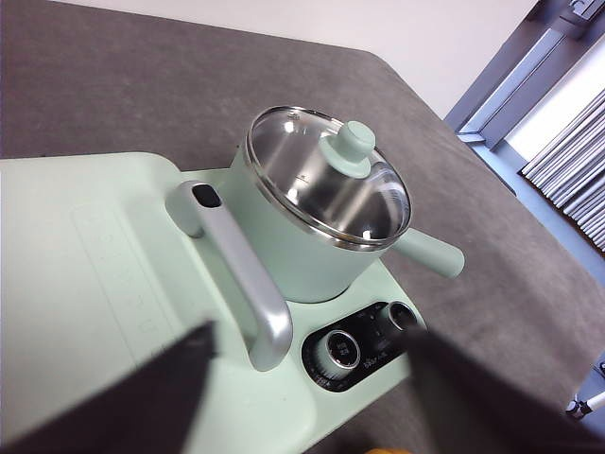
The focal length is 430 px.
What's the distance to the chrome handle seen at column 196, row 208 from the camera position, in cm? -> 29.1
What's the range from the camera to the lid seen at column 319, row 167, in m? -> 0.339
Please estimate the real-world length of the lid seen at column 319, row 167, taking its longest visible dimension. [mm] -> 151
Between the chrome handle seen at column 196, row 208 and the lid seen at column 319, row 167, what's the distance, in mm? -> 104
